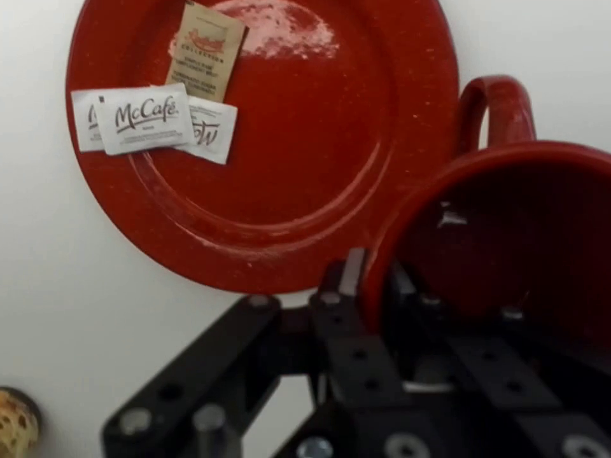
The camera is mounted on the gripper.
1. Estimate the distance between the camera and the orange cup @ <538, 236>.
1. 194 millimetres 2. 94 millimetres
1
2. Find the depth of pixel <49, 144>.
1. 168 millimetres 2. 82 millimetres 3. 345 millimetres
3
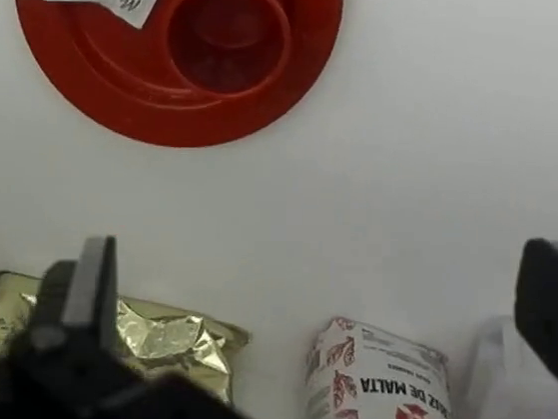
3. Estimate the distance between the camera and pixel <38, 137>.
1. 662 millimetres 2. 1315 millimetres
1
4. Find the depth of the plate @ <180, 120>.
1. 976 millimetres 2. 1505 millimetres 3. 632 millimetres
3
